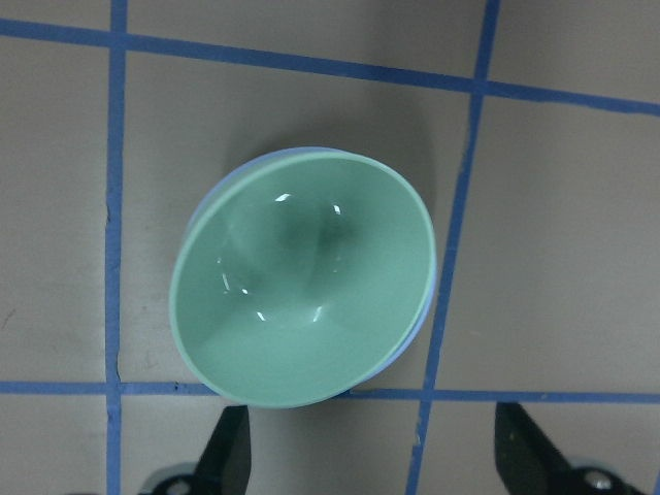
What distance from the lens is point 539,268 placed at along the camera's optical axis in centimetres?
37.2

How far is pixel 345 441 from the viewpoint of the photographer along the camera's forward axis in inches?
15.18

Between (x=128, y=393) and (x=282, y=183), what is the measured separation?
0.638ft

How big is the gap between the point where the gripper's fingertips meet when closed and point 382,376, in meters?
0.222

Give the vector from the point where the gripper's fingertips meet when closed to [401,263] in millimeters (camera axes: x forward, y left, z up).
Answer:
(140, -31, 49)

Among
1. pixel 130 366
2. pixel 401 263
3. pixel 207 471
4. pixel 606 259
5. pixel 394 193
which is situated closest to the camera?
pixel 207 471

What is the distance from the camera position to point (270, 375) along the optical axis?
29.6 centimetres

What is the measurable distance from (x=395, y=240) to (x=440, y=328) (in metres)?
0.111

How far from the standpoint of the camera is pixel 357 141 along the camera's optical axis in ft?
1.089

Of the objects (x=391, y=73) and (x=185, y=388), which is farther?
(x=185, y=388)

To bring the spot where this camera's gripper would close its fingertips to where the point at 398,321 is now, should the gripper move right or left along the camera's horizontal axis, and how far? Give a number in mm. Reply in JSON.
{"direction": "right", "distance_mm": 29}

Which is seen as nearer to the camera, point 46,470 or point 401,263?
point 401,263

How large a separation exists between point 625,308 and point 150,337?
37.4 cm

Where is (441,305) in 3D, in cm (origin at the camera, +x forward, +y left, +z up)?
(36.9, -8.4, -4.4)

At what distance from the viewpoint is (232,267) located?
320 mm

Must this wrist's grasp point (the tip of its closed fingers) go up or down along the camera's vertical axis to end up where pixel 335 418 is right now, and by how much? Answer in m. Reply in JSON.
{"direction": "down", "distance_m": 0.076}

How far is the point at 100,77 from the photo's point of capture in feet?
0.990

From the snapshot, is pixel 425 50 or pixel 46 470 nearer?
pixel 425 50

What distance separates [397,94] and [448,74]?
1.49 inches

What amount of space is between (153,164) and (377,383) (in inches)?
9.13

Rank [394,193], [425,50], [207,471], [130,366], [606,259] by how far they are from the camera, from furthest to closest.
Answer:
[606,259]
[130,366]
[425,50]
[394,193]
[207,471]

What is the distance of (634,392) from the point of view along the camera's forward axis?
41.1 centimetres

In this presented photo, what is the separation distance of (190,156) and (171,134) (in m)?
0.018

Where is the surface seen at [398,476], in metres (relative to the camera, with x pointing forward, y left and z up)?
(0.400, -0.055, -0.190)

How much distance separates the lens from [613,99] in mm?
348

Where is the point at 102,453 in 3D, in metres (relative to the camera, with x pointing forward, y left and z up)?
(0.359, 0.173, -0.154)

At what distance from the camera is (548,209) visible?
36.2cm
